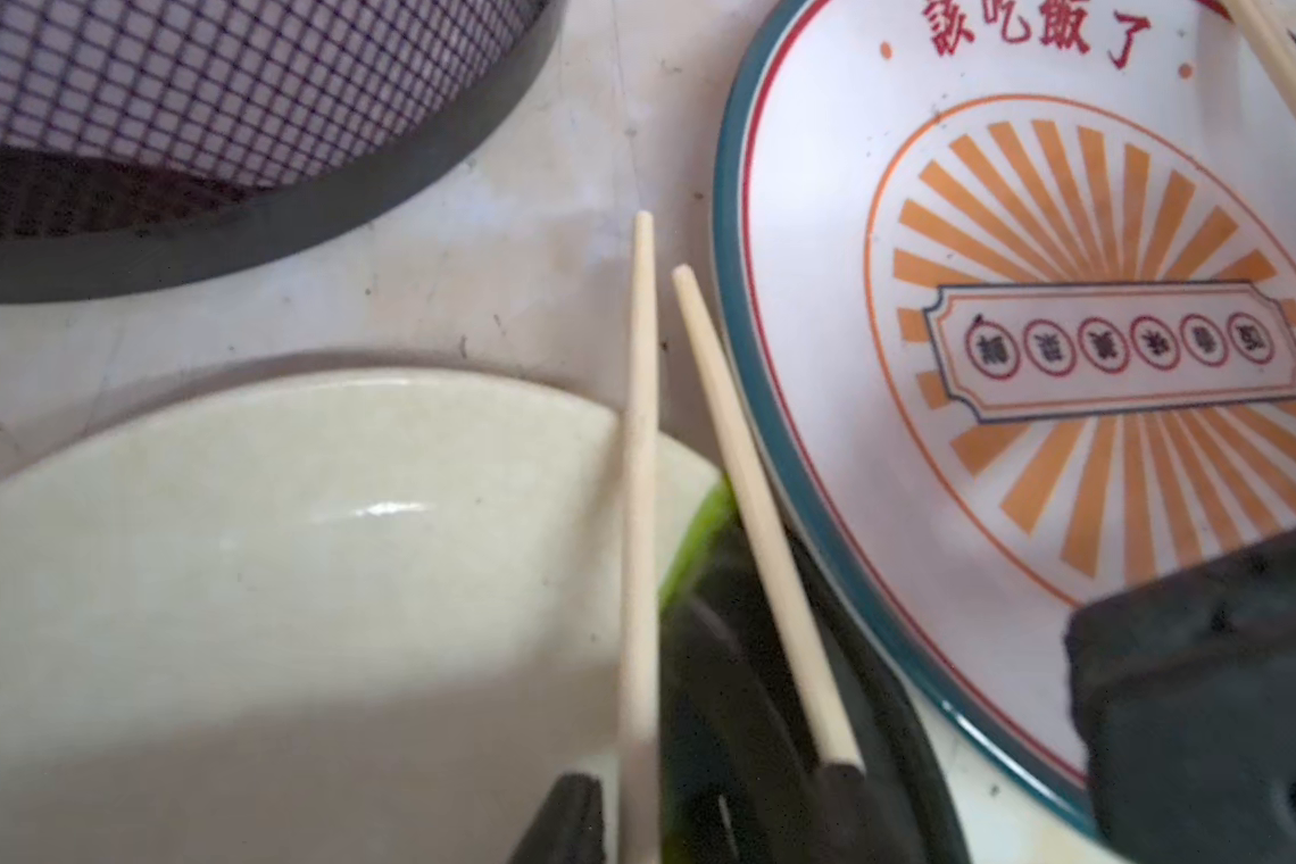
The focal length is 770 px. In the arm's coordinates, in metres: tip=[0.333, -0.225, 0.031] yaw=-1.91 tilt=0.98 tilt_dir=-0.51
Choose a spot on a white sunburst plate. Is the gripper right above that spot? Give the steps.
White sunburst plate: pixel (1115, 363)
Where the gripper would land: (675, 809)
Gap right in the image ~ 0.096 m
Gap up in the image ~ 0.080 m
Image right, in the arm's axes = (cos(yaw), sin(yaw)) = (cos(-1.91), sin(-1.91)) = (-0.333, -0.943)
Image up, in the arm's axes = (-sin(yaw), cos(yaw)) = (0.943, -0.333)
Move = gap right * image right + gap up * image up = 0.096 * (-0.333, -0.943) + 0.080 * (0.943, -0.333) = (0.043, -0.117) m
New position = tip + move = (0.333, -0.225) + (0.043, -0.117) = (0.376, -0.342) m
Distance to move = sqrt(0.043**2 + (-0.117)**2) = 0.125 m
Lined up (within 0.02 m)? 0.125 >= 0.02, so no
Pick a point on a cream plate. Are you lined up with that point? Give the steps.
Cream plate: pixel (134, 645)
Where the gripper would land: (675, 809)
Gap right in the image ~ -0.073 m
Gap up in the image ~ 0.018 m
Image right, in the arm's axes = (cos(yaw), sin(yaw)) = (cos(-1.91), sin(-1.91)) = (-0.333, -0.943)
Image up, in the arm's axes = (-sin(yaw), cos(yaw)) = (0.943, -0.333)
Move = gap right * image right + gap up * image up = -0.073 * (-0.333, -0.943) + 0.018 * (0.943, -0.333) = (0.041, 0.063) m
New position = tip + move = (0.333, -0.225) + (0.041, 0.063) = (0.374, -0.162) m
Distance to move = sqrt(0.041**2 + 0.063**2) = 0.075 m
Lined up (within 0.02 m)? 0.075 >= 0.02, so no
